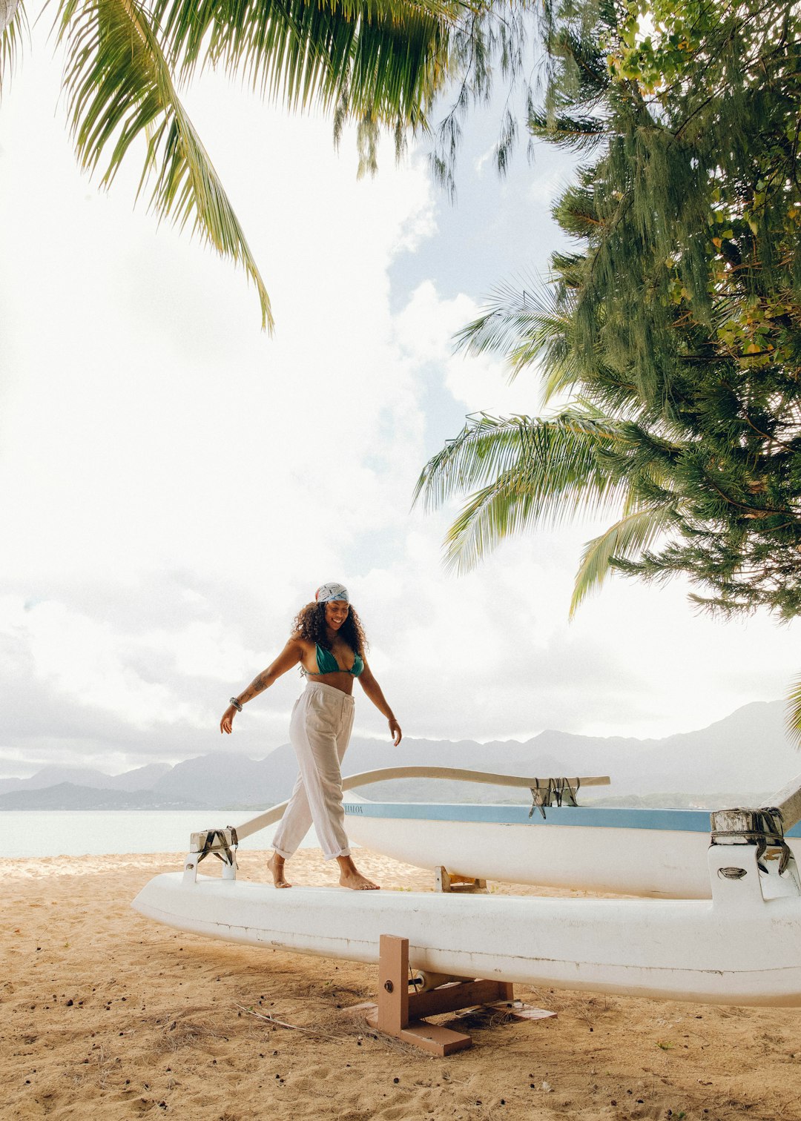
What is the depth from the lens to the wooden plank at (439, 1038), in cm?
217.2
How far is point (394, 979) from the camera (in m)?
2.250
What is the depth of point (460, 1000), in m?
2.406
